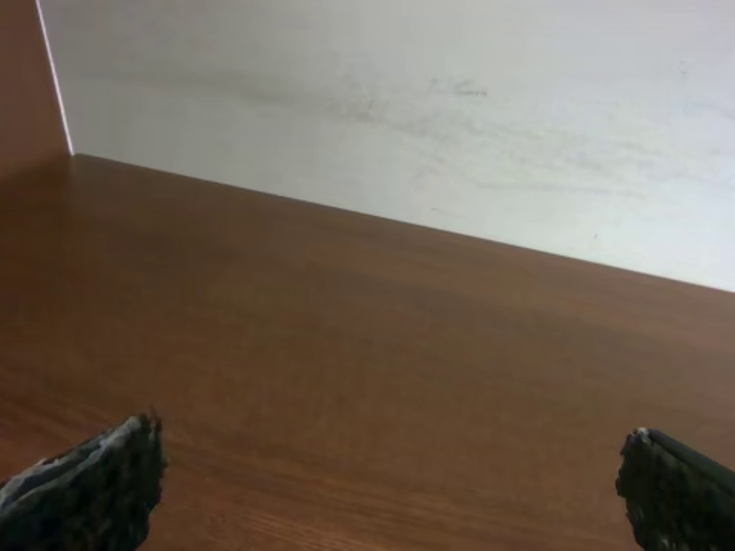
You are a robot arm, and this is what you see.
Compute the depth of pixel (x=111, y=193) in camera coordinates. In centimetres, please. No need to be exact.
Its depth is about 60cm.
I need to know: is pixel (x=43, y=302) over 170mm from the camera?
yes
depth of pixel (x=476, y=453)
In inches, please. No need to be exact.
That's 13in.
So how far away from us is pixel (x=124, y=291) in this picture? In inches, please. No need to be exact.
It's roughly 17in from the lens.
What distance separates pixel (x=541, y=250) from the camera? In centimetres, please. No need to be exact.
I'd estimate 60cm.
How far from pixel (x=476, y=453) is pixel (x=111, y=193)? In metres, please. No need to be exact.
roughly 0.51m
